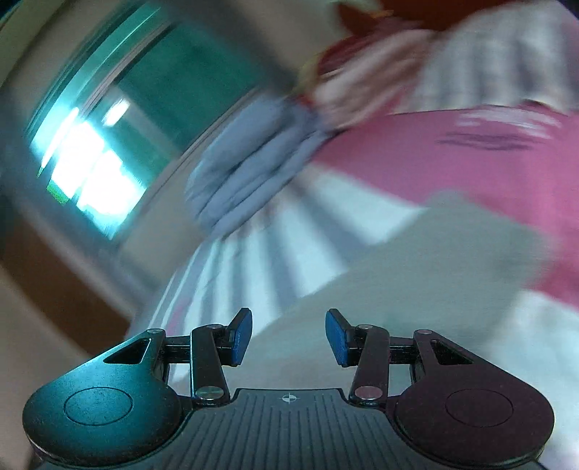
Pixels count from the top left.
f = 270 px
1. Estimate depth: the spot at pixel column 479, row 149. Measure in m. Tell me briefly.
Close to 0.240 m.
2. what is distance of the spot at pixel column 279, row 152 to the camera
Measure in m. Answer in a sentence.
It's 0.788 m away.
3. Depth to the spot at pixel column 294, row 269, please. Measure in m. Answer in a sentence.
Its depth is about 0.359 m.
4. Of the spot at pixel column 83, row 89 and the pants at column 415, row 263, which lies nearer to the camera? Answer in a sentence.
It looks like the pants at column 415, row 263 is nearer.
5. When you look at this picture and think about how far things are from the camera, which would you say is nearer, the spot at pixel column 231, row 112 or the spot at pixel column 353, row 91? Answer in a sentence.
The spot at pixel column 353, row 91 is closer.
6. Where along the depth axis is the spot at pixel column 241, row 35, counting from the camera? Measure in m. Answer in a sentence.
I'd say 1.252 m.
